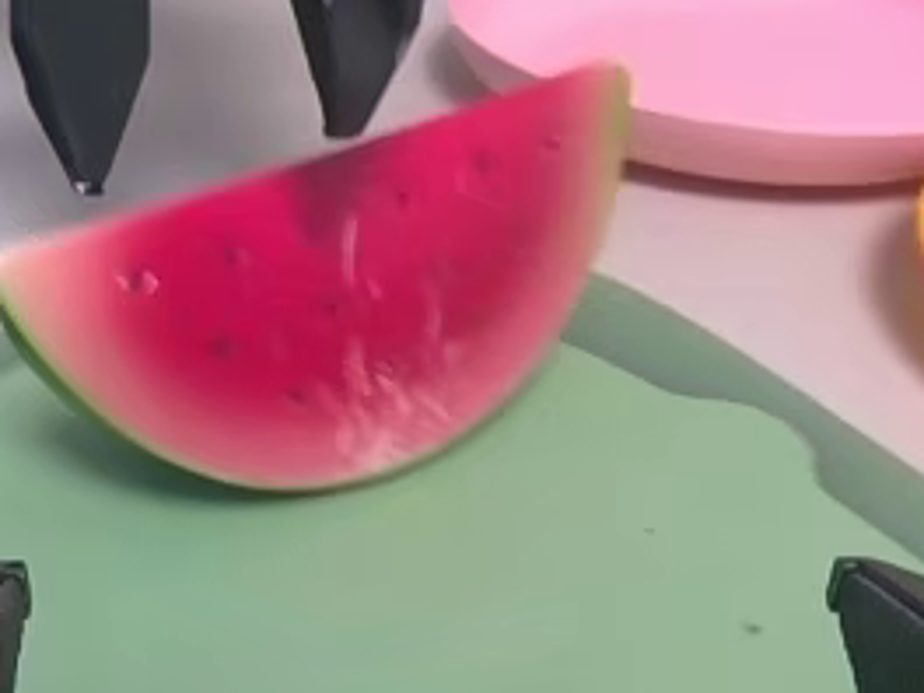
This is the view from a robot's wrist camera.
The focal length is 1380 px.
What width must the gripper clear to close on the watermelon? Roughly is fine.

Around 2 inches

